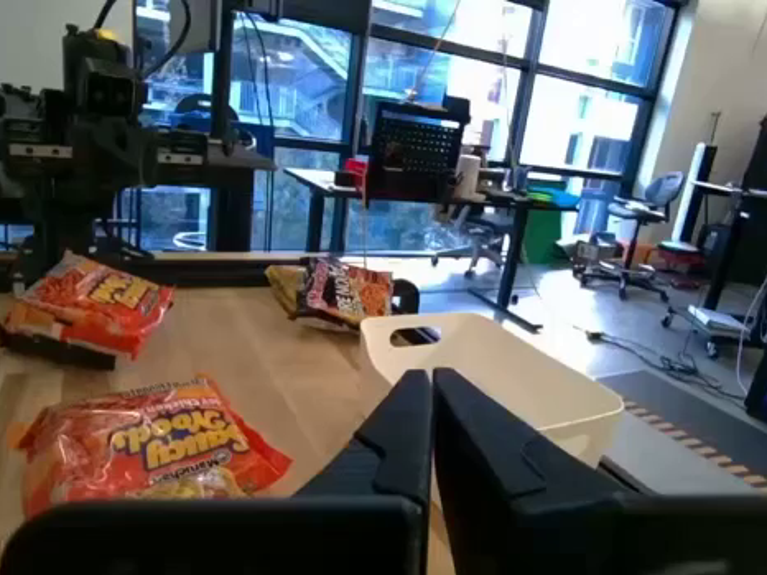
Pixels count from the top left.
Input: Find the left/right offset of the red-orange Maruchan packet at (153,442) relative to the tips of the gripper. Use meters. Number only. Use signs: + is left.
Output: 0.158
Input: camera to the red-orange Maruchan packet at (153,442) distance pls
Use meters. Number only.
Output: 0.337
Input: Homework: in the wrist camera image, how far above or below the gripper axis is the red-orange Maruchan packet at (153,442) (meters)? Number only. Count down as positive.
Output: 0.149
